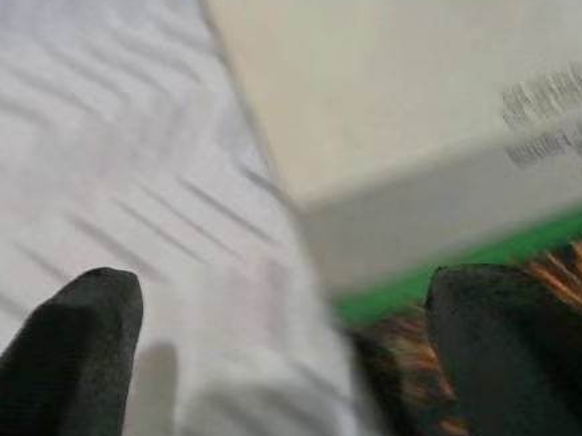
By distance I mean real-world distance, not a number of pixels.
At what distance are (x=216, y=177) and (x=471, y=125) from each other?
87 millimetres

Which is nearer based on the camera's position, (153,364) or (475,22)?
(153,364)

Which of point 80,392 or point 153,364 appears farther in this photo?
point 153,364

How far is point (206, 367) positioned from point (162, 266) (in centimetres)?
3.2

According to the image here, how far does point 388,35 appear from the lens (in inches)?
7.58

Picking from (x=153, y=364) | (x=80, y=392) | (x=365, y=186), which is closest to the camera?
(x=80, y=392)

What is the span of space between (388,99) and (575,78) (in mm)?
68

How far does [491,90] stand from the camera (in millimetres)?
192

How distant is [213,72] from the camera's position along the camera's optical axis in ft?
0.593

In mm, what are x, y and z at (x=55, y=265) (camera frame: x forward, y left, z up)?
(154, 69, -14)

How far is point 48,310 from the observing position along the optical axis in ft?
0.250

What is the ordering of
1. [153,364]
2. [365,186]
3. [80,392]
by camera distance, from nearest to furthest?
[80,392] < [153,364] < [365,186]

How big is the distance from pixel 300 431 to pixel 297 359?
0.065ft

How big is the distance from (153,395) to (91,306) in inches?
3.06

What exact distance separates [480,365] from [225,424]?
0.286 feet

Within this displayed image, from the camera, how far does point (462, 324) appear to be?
9.0 centimetres

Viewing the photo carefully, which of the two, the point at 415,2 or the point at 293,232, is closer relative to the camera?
the point at 293,232

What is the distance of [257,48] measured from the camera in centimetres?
18.5

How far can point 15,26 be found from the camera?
17.7cm

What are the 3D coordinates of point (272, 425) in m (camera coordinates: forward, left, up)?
(0.150, 0.005, -0.058)

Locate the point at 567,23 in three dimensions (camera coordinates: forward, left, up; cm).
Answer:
(20.4, -9.8, 6.9)

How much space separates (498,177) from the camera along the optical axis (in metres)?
0.183

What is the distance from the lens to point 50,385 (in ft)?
0.203
